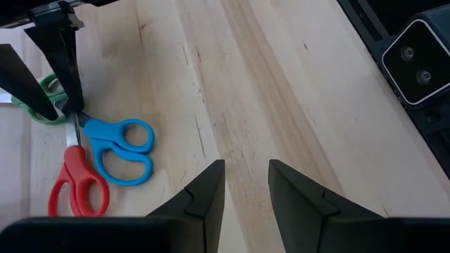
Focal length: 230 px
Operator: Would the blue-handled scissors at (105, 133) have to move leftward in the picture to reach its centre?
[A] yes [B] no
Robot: B
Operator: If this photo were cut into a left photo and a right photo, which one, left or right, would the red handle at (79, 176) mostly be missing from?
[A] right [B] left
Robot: A
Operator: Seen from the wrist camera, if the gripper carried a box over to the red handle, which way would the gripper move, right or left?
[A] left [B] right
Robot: A
